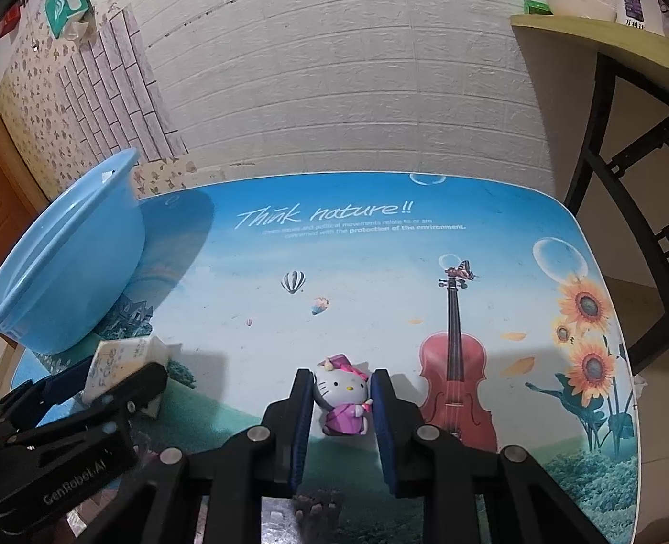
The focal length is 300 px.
The camera is separated from point (235,174) by 84.5cm.
Seen from the camera, point (535,204) lies at a depth of 21.5cm.
Checking point (334,265) against point (540,393), the farther from the camera turns out to be point (334,265).
